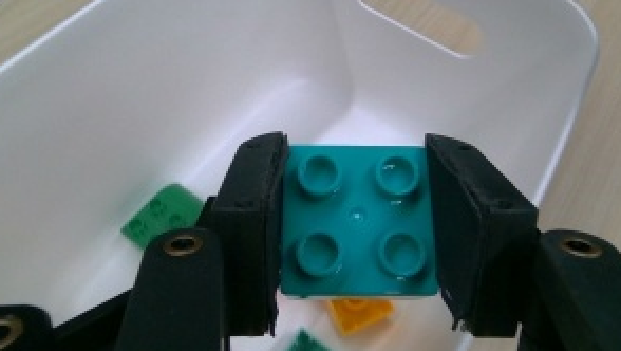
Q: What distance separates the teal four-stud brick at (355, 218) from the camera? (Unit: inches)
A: 3.5
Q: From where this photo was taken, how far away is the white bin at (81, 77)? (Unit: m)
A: 0.198
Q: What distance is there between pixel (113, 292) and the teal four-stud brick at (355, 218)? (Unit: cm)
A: 22.3
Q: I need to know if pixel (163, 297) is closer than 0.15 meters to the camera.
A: Yes
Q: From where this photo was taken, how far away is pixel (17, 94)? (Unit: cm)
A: 17.6
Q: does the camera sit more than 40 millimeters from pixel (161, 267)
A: Yes
